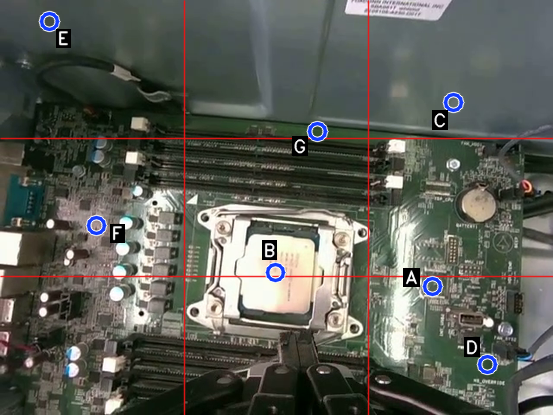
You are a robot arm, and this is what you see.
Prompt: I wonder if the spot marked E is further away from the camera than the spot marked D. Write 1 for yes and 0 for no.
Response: 0

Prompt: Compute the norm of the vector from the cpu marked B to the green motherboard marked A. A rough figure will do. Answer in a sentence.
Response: The real-world distance between the cpu marked B and the green motherboard marked A is approximately 0.09 m.

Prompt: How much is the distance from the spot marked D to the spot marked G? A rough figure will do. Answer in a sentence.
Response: The spot marked D and the spot marked G are 0.17 m apart.

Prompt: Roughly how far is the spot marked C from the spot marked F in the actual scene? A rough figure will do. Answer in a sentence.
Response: The estimated distance from the spot marked F to the spot marked C is 0.21 m.

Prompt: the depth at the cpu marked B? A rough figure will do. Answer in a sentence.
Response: The depth of the cpu marked B is 0.19 m.

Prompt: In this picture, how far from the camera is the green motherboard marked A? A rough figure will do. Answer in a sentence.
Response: The distance between the lens and the green motherboard marked A is 0.20 m.

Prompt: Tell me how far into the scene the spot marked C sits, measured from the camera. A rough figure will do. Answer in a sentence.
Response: From the viewpoint of this photo, the spot marked C is 0.17 m away.

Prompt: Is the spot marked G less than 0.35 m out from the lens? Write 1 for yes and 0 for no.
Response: 1

